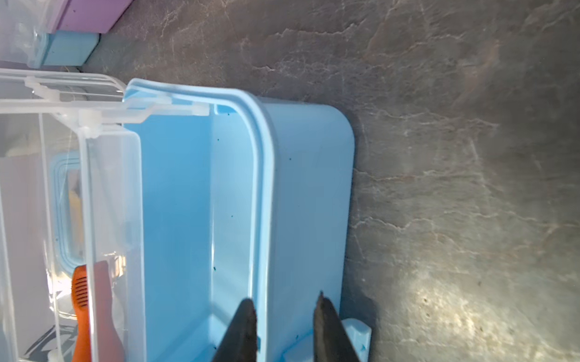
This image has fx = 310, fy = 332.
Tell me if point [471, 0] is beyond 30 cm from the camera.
No
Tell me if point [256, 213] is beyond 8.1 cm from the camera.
Yes
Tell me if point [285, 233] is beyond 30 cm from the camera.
No
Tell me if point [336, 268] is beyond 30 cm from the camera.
No
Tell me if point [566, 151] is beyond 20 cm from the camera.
No
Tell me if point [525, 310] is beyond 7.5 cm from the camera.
Yes
